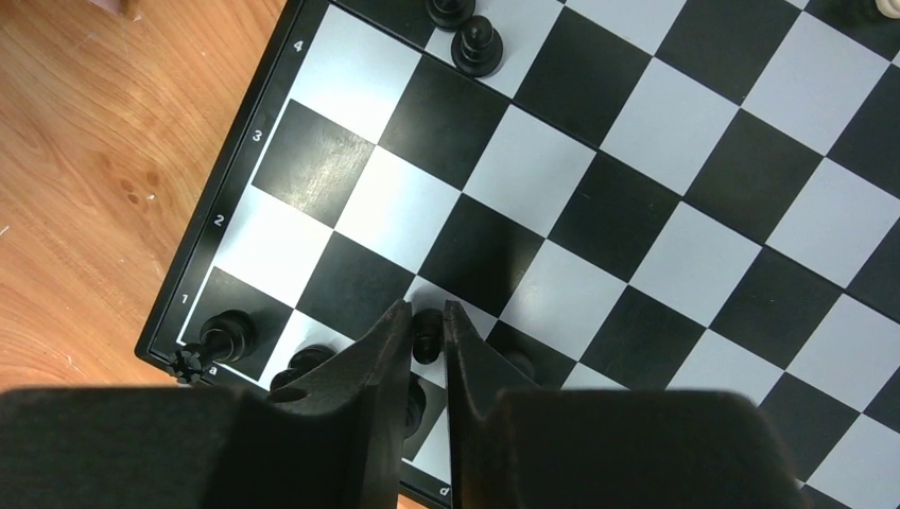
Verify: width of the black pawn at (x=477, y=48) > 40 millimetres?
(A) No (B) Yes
A
